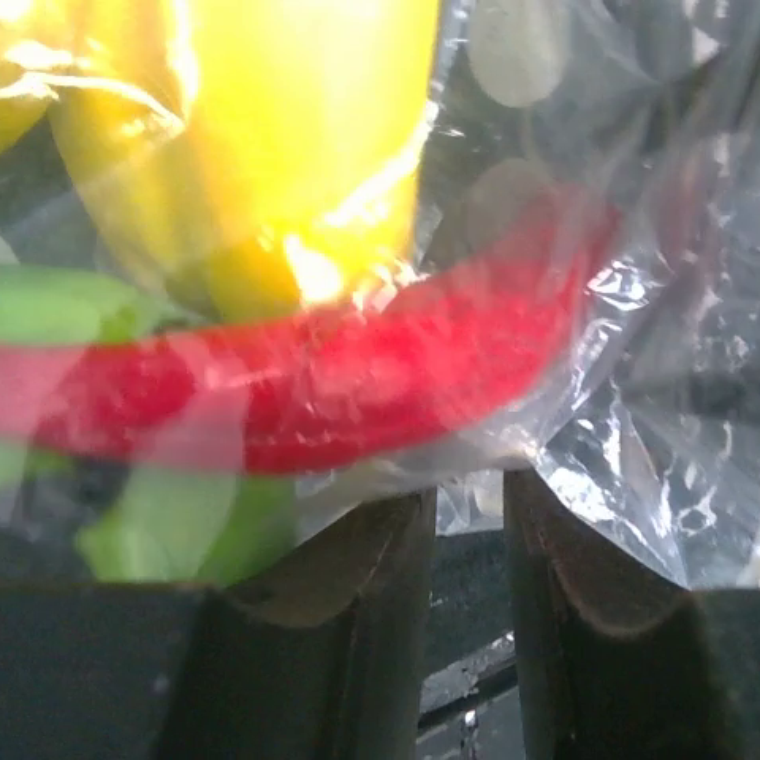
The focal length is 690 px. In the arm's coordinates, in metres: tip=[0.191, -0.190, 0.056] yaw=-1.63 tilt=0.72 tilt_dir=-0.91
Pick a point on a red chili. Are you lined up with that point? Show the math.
Red chili: pixel (333, 387)
Going straight down, the gripper lands at: (383, 400)
Error right in the image: about -0.034 m
Error up in the image: about 0.034 m
Image right, in the arm's axes = (cos(yaw), sin(yaw)) = (cos(-1.63), sin(-1.63)) = (-0.059, -0.998)
Image up, in the arm's axes = (-sin(yaw), cos(yaw)) = (0.998, -0.059)
Move = error right * image right + error up * image up = -0.034 * (-0.059, -0.998) + 0.034 * (0.998, -0.059) = (0.036, 0.032) m
Target = tip + move = (0.191, -0.190) + (0.036, 0.032) = (0.227, -0.158) m
Distance to move = sqrt(0.036^2 + 0.032^2) = 0.048 m
Lined up (within 0.02 m)? 0.048 >= 0.02, so no
